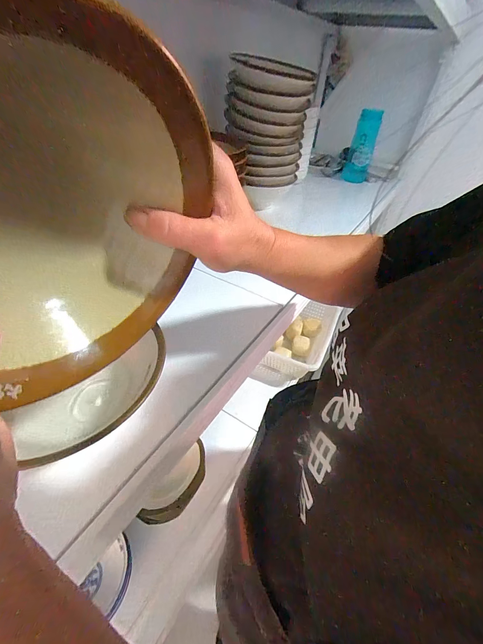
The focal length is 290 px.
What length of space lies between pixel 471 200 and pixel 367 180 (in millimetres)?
919

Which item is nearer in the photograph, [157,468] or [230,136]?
[157,468]

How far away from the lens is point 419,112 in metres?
0.957

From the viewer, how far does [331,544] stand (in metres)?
0.283

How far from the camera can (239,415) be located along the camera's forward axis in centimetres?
76.0

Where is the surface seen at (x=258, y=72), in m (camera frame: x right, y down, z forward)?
(0.031, -0.463, 0.534)

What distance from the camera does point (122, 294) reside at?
21.4 cm

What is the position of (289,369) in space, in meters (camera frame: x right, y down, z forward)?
(0.147, 0.143, 0.871)

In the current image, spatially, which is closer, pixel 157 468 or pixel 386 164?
pixel 157 468

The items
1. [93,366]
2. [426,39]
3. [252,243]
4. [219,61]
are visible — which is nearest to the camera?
[93,366]

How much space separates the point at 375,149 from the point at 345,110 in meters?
0.294

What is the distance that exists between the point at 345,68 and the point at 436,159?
46.0 centimetres

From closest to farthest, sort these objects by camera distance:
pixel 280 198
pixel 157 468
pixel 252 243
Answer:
1. pixel 252 243
2. pixel 157 468
3. pixel 280 198

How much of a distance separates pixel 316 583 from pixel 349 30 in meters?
1.373

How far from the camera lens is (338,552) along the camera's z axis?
27.5 centimetres

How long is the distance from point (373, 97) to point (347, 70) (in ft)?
0.587

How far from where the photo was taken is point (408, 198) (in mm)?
1102

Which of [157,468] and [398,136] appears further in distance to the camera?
[398,136]

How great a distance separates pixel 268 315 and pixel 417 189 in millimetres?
1014

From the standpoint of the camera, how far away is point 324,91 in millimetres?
1069

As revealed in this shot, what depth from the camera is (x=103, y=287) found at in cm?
20.8

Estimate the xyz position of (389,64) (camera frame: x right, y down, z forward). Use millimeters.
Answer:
(539, -939, 1048)

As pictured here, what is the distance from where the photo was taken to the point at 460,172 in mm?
1074
